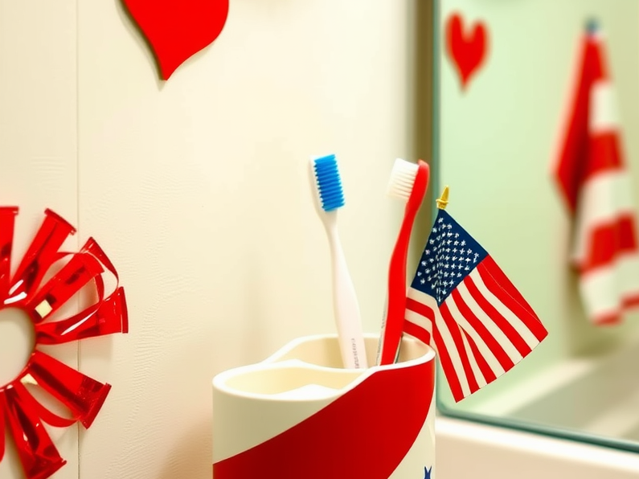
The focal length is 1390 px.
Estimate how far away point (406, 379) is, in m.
0.44
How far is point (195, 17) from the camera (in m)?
0.47
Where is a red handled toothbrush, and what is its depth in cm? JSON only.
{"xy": [396, 273], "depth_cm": 47.9}
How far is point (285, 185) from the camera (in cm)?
51.4
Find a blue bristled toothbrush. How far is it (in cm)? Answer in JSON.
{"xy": [341, 271], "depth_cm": 48.7}
